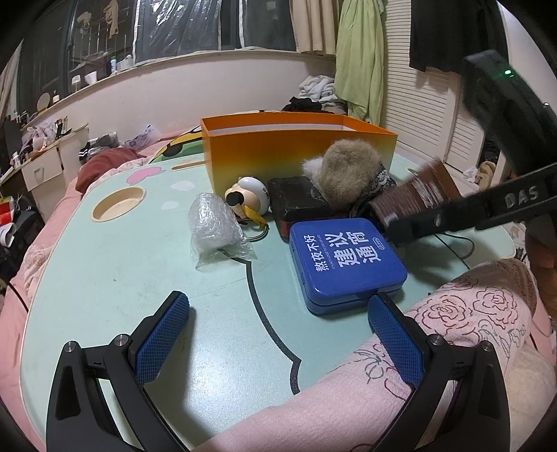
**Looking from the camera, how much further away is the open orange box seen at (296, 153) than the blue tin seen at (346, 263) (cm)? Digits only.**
7.9

